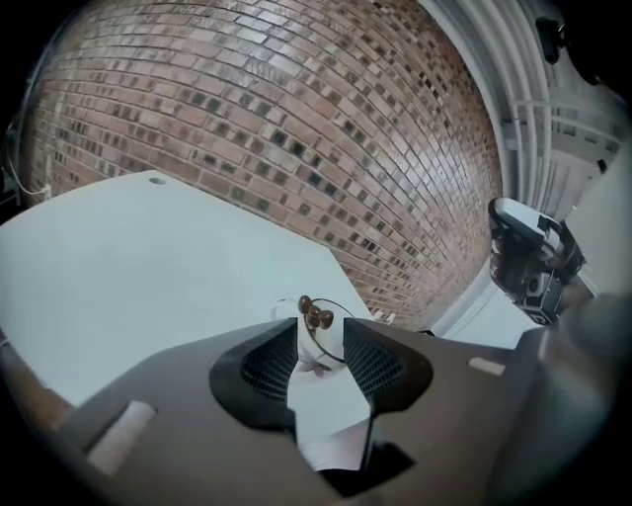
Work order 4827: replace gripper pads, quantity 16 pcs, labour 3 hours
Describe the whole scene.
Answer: A wide-angle view from a gripper looks over a white tabletop beside a brick wall. Some small round brown pieces and a thin dark loop are visible just beyond the black gripper fingers. On the right is a black and white device, with pale pipes or beams above it.
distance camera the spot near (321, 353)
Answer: around 108 millimeters
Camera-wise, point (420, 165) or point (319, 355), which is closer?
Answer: point (319, 355)
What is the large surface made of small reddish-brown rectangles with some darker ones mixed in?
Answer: It is a brick wall.
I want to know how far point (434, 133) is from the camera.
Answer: around 537 millimeters
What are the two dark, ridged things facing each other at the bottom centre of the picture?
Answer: They are the fingers of a gripper.
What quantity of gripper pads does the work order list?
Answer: The work order lists 16 pcs of gripper pads.
